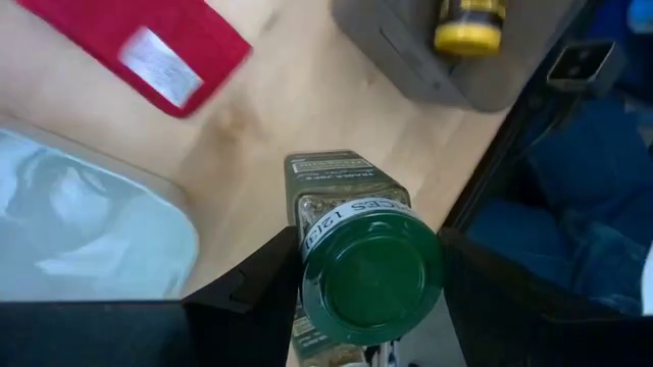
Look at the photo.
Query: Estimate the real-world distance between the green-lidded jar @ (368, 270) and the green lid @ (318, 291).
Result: 0.015 meters
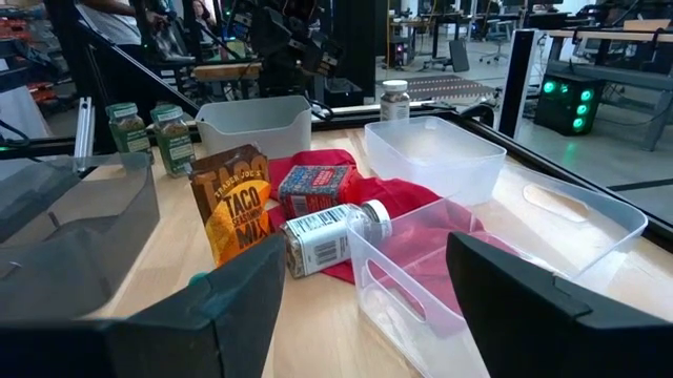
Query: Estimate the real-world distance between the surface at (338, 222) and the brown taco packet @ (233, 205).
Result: 0.098 meters
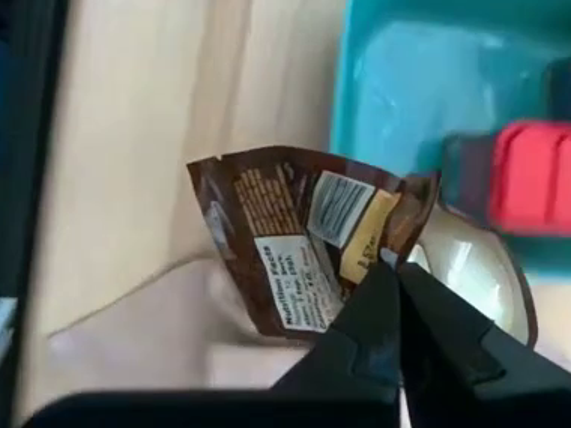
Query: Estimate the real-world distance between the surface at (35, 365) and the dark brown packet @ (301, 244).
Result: 0.221 meters
